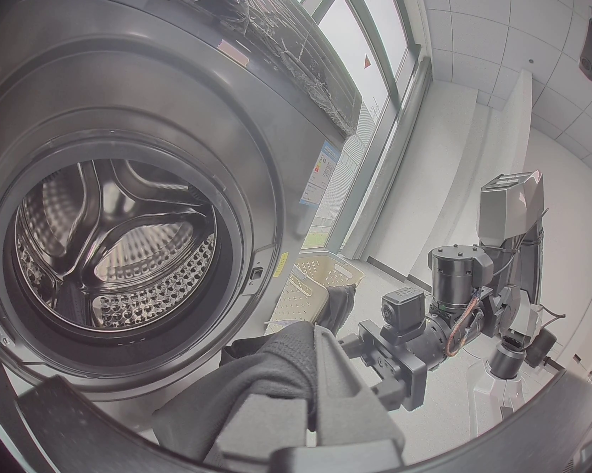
Question: Estimate the true distance between the spot at pixel x=349, y=193 and the spot at pixel x=308, y=141. I need it in meters. Digits only.
Answer: 1.70

Question: Estimate the true distance between the spot at pixel x=374, y=115 and the spot at pixel x=301, y=304. I need it in meters. Digits only.
Answer: 1.87

Question: Estimate the true distance between the spot at pixel x=419, y=107 and the spot at pixel x=383, y=236. I need it in meters. Digits only.
Answer: 1.73

Question: Distance from camera: which is greater, the spot at pixel x=308, y=141 or the spot at pixel x=423, y=258?
Answer: spot at pixel x=423, y=258

Question: Where along the depth axis is the spot at pixel x=374, y=115, counting from the camera? I need it in meters. Digits only.
Answer: 1.53

